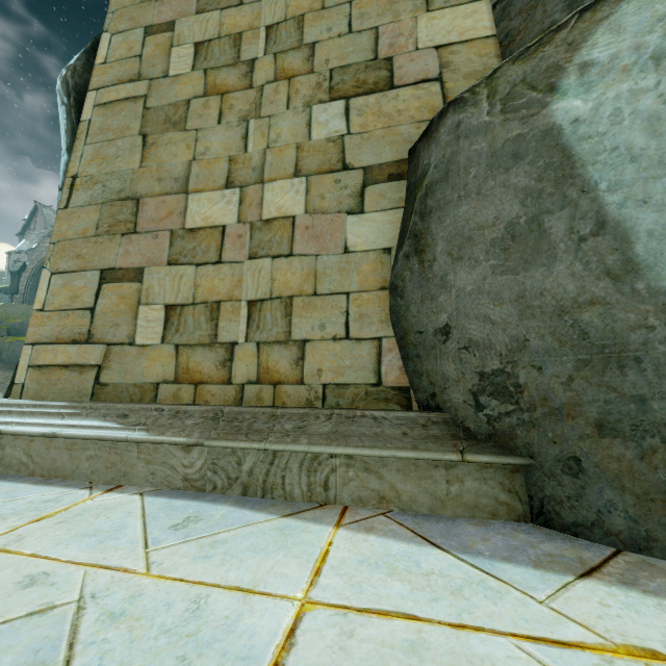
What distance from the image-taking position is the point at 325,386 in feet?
7.52

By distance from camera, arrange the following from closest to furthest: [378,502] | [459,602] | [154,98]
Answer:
1. [459,602]
2. [378,502]
3. [154,98]

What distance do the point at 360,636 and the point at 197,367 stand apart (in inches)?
79.8

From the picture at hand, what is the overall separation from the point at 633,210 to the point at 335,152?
6.42 ft

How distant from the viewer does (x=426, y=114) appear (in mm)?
2488

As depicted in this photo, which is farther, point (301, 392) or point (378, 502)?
point (301, 392)

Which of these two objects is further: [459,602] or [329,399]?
[329,399]

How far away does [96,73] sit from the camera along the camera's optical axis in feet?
11.2

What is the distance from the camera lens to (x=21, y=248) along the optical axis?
194 feet

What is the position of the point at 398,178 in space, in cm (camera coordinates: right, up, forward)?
(48, 114, 245)

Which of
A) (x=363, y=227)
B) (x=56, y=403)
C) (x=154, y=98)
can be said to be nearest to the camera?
(x=363, y=227)

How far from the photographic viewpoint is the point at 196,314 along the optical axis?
2.63 metres

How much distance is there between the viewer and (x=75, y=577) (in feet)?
4.07

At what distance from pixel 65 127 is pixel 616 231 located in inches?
193

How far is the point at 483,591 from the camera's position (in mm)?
1156

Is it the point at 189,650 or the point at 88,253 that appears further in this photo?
the point at 88,253

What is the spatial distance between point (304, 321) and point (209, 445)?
3.36 ft

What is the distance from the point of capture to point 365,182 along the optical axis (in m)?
2.50

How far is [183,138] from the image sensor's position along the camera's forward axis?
2.99m

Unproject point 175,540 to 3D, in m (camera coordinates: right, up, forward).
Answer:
(-0.71, -0.94, 1.50)

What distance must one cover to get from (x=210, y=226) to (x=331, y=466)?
2.11 m

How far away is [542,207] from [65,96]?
15.4 feet

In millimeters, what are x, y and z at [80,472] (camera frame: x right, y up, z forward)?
(-1736, -963, 2291)
